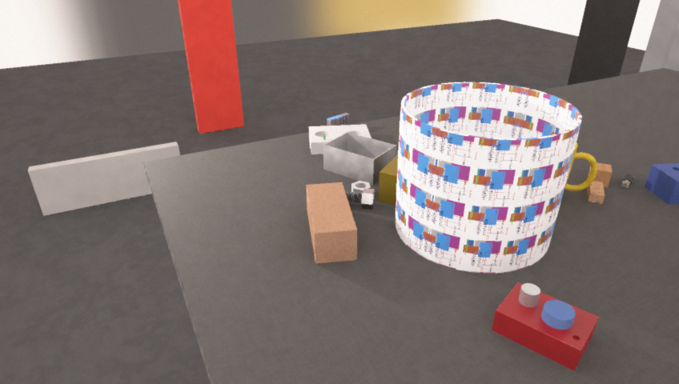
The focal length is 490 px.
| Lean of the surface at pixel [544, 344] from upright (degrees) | 0 |
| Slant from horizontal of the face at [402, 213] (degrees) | 89 |
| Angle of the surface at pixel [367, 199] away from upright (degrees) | 28 |
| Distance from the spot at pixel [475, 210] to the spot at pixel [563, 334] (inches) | 7.2 |
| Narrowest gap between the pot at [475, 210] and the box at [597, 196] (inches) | 4.8 |
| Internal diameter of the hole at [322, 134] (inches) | 1.4 |
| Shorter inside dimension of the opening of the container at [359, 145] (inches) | 3.1 |
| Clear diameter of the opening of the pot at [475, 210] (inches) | 9.4 |
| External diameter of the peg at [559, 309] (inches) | 1.3 |
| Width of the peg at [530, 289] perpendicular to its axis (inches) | 0.9 |
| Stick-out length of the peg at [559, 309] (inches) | 0.6 |
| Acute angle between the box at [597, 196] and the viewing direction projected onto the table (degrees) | 22 |
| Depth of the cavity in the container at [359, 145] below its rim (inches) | 2.0 |
